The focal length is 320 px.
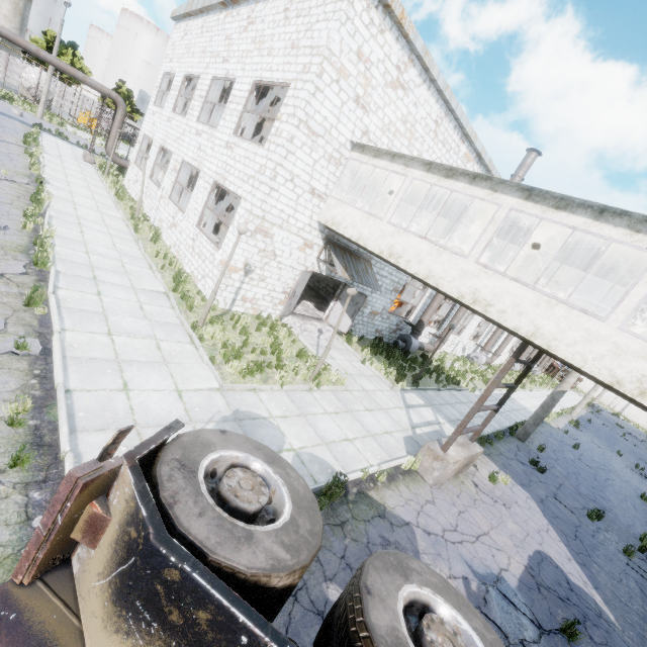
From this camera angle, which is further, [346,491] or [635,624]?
[635,624]

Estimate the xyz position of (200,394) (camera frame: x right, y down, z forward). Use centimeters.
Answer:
(-276, 160, 726)

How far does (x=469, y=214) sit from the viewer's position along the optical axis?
12172 mm

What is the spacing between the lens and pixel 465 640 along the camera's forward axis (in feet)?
7.16

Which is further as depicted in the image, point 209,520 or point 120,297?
point 120,297

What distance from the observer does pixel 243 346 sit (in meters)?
10.3

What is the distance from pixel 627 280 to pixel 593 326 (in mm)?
3963

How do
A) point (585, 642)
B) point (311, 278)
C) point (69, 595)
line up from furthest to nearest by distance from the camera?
point (311, 278) > point (585, 642) > point (69, 595)

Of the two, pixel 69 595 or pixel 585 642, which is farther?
pixel 585 642

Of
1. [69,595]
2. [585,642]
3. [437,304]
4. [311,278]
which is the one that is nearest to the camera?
[69,595]

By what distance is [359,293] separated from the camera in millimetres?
15578

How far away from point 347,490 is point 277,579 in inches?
219

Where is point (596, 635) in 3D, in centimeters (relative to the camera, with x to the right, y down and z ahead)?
(568, 648, 672)

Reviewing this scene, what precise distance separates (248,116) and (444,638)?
31092 mm

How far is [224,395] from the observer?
7.66 m

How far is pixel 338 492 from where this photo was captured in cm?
632

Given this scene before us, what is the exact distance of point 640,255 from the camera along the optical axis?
27.9 ft

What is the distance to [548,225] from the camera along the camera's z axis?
9992mm

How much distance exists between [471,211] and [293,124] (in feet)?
23.2

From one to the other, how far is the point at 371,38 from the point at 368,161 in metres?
3.50

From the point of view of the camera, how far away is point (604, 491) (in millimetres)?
15531

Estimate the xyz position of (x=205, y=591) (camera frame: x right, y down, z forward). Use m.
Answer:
(-0.53, 1.21, 1.46)

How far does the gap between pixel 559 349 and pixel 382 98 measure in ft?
33.5
